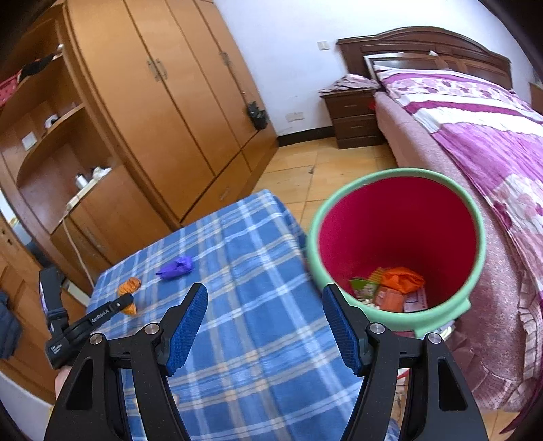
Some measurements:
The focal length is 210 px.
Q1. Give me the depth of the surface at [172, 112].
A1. 0.893 meters.

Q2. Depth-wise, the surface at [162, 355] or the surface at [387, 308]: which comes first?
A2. The surface at [162, 355].

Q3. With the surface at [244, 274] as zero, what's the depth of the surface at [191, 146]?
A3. 0.737 meters.

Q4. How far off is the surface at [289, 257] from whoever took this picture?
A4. 0.294 meters.

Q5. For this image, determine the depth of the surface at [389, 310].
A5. 0.327 meters.

